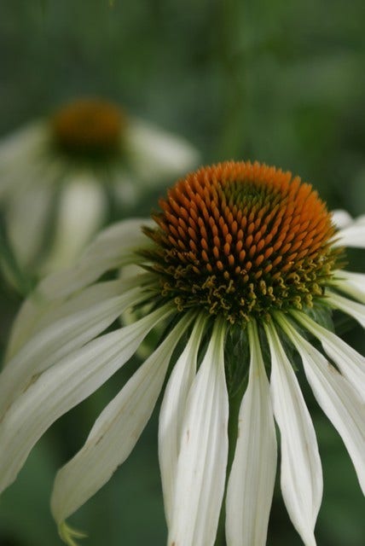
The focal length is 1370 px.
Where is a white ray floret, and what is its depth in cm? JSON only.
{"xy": [114, 432], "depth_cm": 21.6}
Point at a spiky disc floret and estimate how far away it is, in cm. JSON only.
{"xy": [242, 241], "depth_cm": 25.1}
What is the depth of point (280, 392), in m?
0.219
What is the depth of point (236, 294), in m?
0.242
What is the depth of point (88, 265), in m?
0.266
